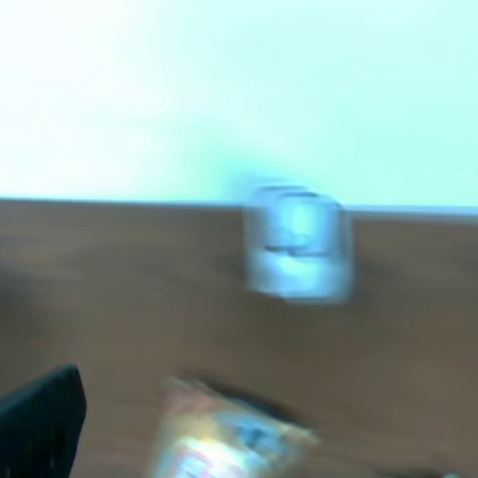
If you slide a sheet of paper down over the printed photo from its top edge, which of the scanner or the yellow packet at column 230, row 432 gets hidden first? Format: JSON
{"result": "the scanner"}
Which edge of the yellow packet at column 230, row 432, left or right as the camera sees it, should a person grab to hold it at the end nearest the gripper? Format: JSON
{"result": "right"}
